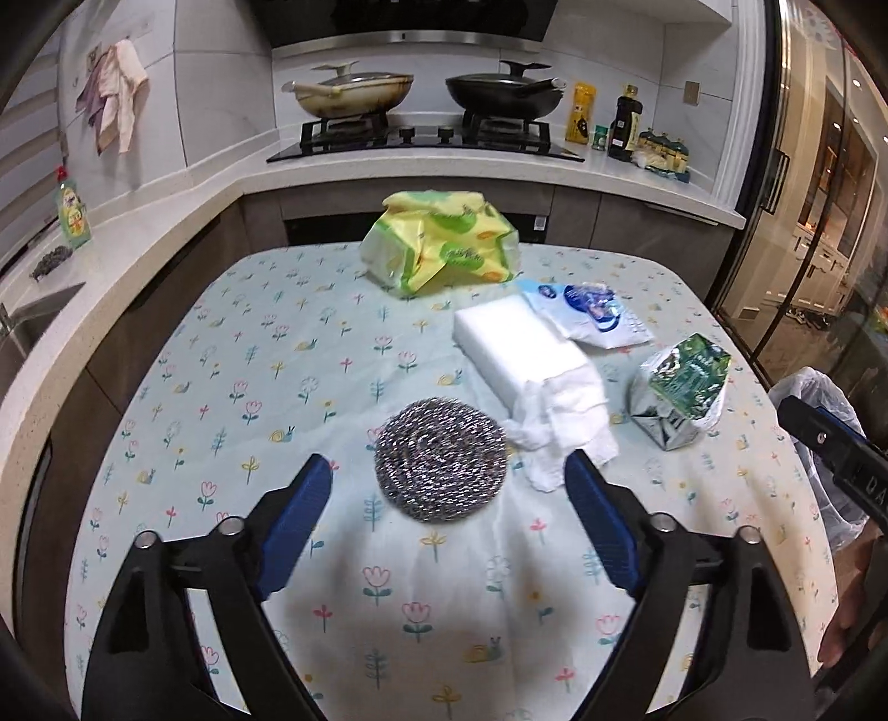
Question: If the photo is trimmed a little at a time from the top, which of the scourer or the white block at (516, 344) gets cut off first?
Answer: The white block.

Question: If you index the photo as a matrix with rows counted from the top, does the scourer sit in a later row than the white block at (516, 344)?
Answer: Yes.

